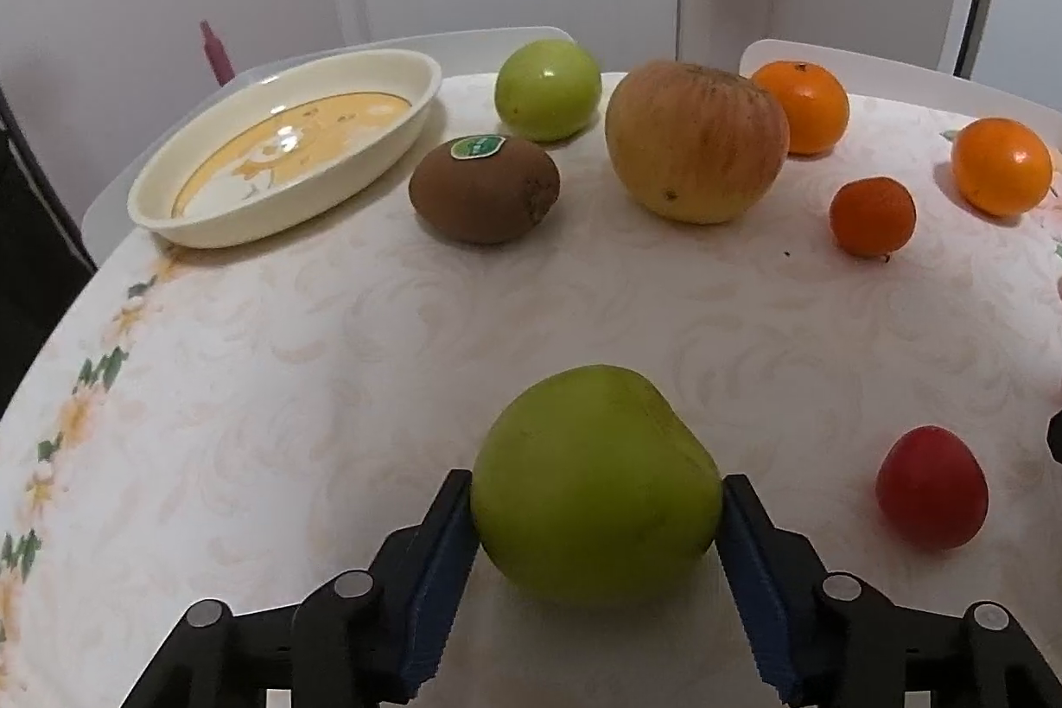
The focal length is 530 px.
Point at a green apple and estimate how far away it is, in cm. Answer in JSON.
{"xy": [595, 483], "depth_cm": 9.0}
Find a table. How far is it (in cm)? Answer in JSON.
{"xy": [276, 425], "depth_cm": 15.1}
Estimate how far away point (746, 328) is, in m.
0.172
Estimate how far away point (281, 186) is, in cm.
18.5
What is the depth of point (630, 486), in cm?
9.1
